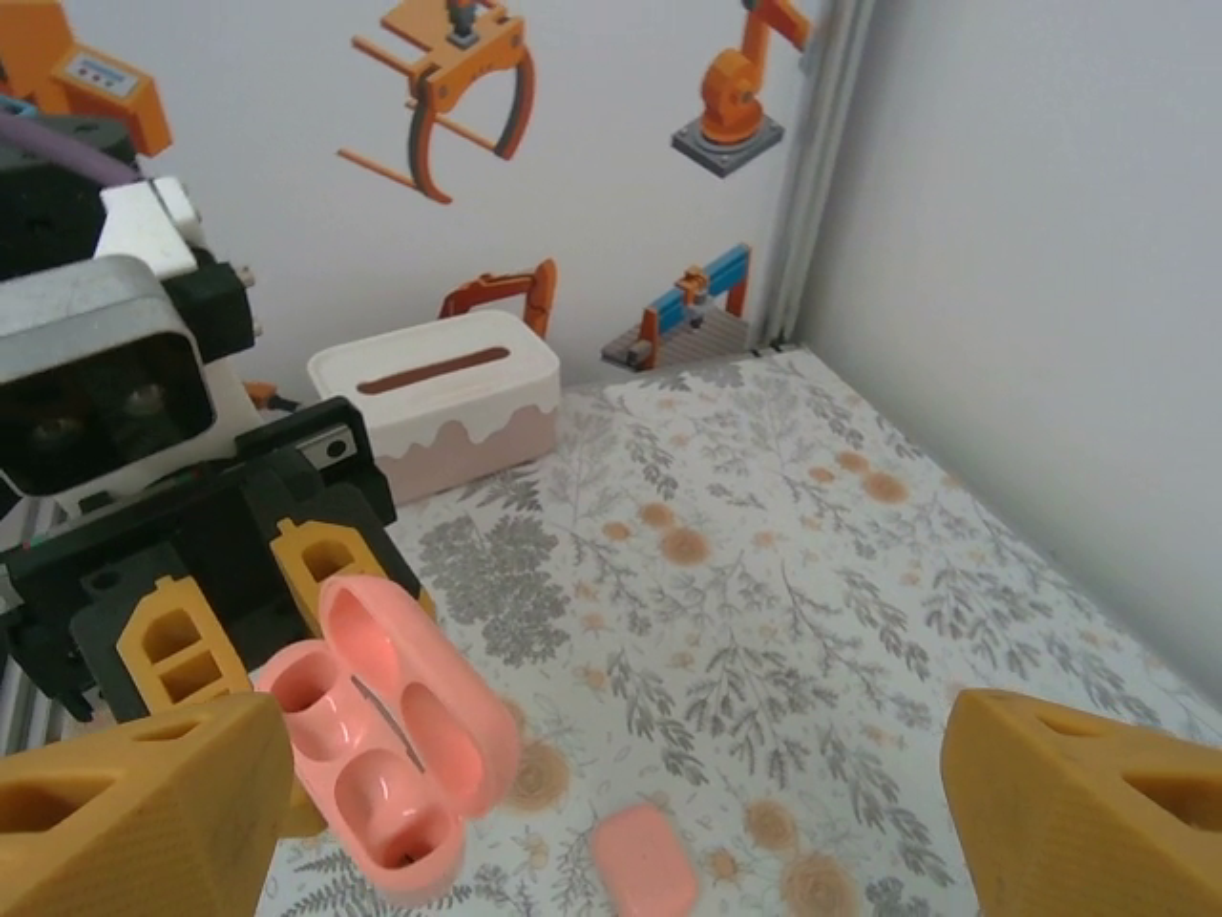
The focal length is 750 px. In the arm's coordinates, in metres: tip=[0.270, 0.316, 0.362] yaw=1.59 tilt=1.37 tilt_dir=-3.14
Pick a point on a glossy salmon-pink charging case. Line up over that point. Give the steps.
Glossy salmon-pink charging case: at (396, 812)
Where the gripper would land: below the image
Offset right in the image ≈ -0.039 m
Offset up in the image ≈ 0.020 m
Image right, in the arm's axes = (cos(yaw), sin(yaw)) = (cos(1.59), sin(1.59)) = (-0.019, 1.000)
Image up, in the arm's axes = (-sin(yaw), cos(yaw)) = (-1.000, -0.019)
Move = offset right * image right + offset up * image up = -0.039 * (-0.019, 1.000) + 0.020 * (-1.000, -0.019) = (-0.019, -0.039) m
Goal = tip + move = (0.270, 0.316) + (-0.019, -0.039) = (0.251, 0.277) m
Length of the move = sqrt((-0.019)^2 + (-0.039)^2) = 0.043 m
Lined up to begin with (within 0.02 m)? 0.043 >= 0.02, so no
